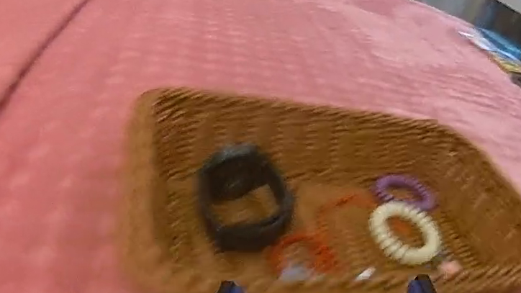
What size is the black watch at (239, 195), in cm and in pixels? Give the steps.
Physical span: about 6.6 cm
Edges: (214, 154), (269, 245)
Apparent span = sqrt((269 - 214)^2 + (245 - 154)^2) = 106 px
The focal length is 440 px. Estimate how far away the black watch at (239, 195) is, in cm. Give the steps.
Distance = focal length * physical span / apparent span = 440 * 6.6 / 106 = 27.4 cm
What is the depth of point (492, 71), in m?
0.953
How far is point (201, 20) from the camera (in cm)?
61.2
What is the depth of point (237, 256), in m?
0.258
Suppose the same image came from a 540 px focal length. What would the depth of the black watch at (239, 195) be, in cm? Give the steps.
Distance = focal length * physical span / apparent span = 540 * 6.6 / 106 = 33.6 cm
